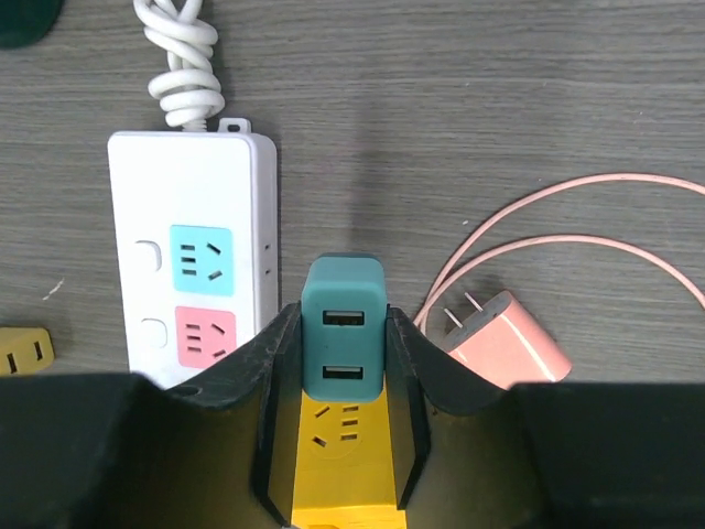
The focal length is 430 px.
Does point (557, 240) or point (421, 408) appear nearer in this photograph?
point (421, 408)

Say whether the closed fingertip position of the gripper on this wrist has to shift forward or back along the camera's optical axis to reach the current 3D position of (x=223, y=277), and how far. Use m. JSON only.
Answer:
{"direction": "forward", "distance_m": 0.061}

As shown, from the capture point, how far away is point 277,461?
3.41 inches

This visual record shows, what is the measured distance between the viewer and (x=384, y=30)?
0.200 m

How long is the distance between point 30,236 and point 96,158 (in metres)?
0.072

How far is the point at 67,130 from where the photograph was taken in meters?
0.243

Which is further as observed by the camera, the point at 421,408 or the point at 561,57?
the point at 561,57

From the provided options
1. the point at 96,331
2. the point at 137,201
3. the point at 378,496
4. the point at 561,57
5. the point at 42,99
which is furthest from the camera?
the point at 96,331

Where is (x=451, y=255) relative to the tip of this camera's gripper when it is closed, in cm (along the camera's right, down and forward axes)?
(5.2, -2.2, 6.8)

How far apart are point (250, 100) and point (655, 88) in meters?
0.187

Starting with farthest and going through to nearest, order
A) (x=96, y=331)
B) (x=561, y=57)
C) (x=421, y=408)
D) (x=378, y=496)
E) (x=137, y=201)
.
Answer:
(x=96, y=331)
(x=137, y=201)
(x=561, y=57)
(x=378, y=496)
(x=421, y=408)

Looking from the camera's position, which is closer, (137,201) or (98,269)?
(137,201)

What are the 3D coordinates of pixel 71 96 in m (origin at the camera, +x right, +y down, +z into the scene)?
(-0.158, -0.093, 0.238)

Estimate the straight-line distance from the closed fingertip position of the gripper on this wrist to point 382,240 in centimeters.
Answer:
8.0

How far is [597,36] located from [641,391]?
0.666 feet

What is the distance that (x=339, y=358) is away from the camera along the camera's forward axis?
132 millimetres

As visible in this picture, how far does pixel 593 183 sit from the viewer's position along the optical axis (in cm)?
19.7

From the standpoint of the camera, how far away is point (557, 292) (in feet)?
0.692

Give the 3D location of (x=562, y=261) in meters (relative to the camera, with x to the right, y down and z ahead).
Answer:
(0.101, -0.001, 0.208)

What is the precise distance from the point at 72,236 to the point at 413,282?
206mm

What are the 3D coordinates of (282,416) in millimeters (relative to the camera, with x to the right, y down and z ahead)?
(-15, 32, 92)

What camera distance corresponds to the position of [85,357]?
27.7 cm

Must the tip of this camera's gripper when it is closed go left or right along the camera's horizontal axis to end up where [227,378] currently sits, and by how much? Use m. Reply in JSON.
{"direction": "left", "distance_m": 0.021}

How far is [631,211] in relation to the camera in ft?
0.645

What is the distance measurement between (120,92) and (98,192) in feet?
0.191

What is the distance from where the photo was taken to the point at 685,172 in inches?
7.45

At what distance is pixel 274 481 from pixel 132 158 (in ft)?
0.583
